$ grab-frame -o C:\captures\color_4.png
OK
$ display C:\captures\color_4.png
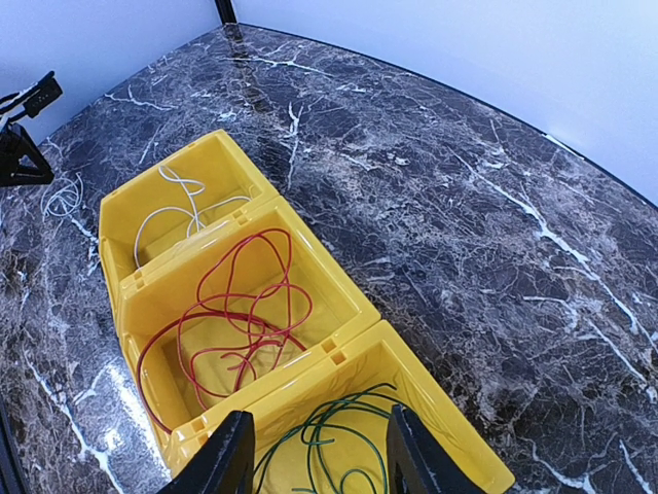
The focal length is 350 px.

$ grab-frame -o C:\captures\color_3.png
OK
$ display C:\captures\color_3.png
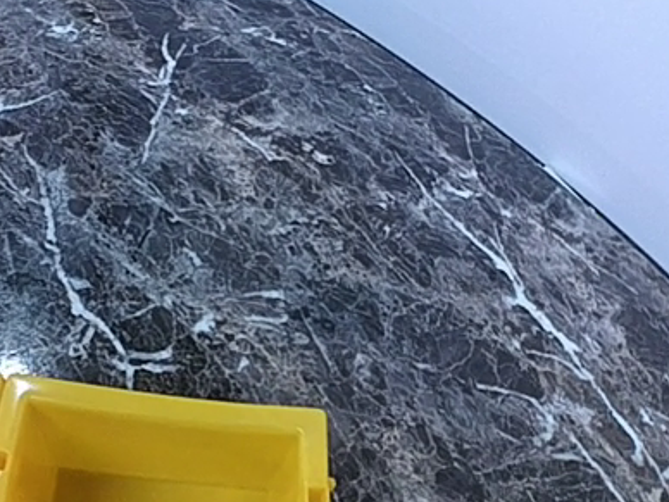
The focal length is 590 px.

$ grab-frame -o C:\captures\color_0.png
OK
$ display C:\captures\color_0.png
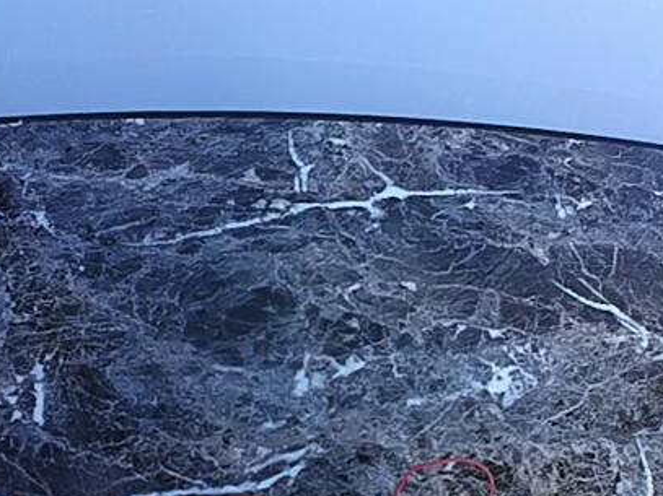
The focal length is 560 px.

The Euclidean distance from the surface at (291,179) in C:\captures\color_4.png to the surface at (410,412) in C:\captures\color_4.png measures 13 inches.
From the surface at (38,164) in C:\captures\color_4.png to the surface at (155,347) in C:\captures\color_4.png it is 12 inches.
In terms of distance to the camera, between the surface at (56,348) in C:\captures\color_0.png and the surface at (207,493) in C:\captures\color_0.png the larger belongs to the surface at (56,348) in C:\captures\color_0.png.
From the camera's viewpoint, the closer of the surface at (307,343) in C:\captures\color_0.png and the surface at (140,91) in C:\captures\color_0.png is the surface at (307,343) in C:\captures\color_0.png.
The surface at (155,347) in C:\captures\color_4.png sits 10 inches from the camera.
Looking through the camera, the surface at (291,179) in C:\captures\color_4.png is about 15 inches away.
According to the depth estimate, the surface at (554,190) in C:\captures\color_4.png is 13 inches from the camera.
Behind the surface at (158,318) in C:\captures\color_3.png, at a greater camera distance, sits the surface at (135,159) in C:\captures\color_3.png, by 3 inches.
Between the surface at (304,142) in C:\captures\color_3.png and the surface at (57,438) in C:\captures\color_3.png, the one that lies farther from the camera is the surface at (304,142) in C:\captures\color_3.png.
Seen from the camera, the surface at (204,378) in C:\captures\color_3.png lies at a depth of 11 inches.
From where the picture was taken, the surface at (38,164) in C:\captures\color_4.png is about 14 inches away.
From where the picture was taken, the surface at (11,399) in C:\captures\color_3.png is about 7 inches away.
